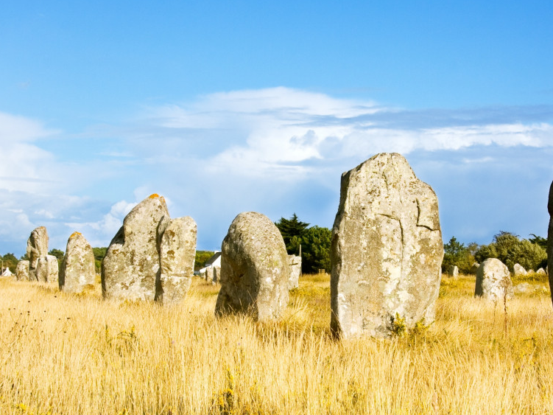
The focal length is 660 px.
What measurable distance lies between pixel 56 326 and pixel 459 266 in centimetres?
3461

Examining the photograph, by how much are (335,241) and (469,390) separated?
4193 mm

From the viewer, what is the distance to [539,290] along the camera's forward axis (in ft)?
70.3

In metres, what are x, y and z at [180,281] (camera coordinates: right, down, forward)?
(-2.15, 1.69, 14.96)

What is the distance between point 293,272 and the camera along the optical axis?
24.8m

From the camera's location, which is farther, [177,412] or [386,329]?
[386,329]

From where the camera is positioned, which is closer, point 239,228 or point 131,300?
point 239,228

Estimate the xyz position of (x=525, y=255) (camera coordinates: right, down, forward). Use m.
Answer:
(14.93, 2.86, 38.14)

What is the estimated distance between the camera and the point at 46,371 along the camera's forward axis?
624 cm

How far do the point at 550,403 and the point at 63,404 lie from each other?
3876 millimetres

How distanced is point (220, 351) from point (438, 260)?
3476mm

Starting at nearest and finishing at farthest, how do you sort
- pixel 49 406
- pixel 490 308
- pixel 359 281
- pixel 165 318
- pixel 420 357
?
pixel 49 406 < pixel 420 357 < pixel 359 281 < pixel 165 318 < pixel 490 308

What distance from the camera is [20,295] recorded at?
1767cm

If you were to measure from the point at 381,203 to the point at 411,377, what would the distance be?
10.9 feet

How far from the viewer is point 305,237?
4476 cm

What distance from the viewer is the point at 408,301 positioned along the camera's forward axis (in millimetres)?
8821

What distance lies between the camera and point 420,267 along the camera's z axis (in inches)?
350

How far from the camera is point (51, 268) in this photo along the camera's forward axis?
30254 mm

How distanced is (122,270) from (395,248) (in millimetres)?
9187

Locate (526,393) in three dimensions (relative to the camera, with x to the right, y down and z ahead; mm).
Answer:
(2117, 1576, 5310)

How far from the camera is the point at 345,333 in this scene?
861 cm

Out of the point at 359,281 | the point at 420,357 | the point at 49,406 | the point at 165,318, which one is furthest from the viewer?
the point at 165,318

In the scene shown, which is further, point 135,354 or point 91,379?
point 135,354
